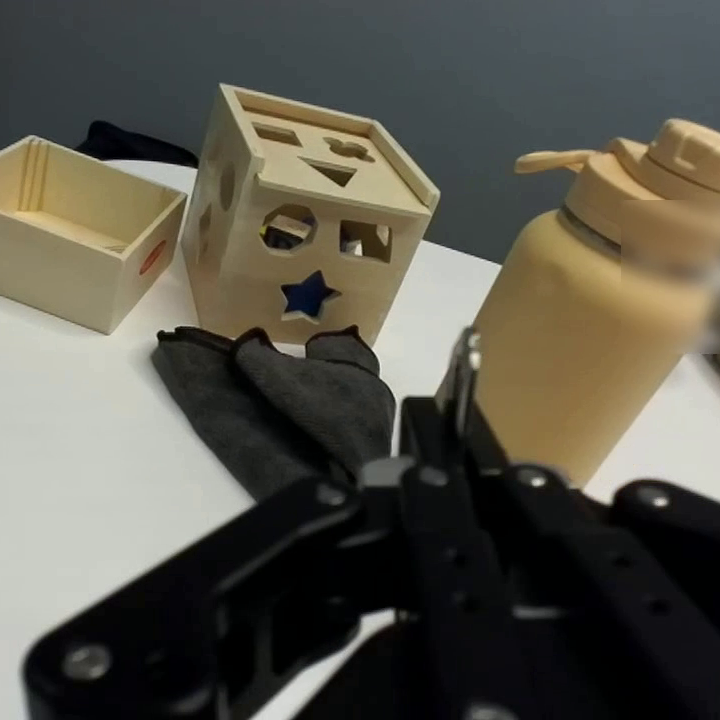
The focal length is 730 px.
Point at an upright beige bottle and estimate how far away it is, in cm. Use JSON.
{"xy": [562, 351], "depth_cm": 31.8}
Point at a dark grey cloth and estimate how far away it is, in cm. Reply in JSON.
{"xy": [281, 415], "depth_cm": 45.4}
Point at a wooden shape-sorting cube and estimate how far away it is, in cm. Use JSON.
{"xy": [232, 244], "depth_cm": 49.5}
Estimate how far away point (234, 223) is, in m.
0.487
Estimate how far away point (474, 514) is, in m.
0.118
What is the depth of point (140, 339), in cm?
50.5
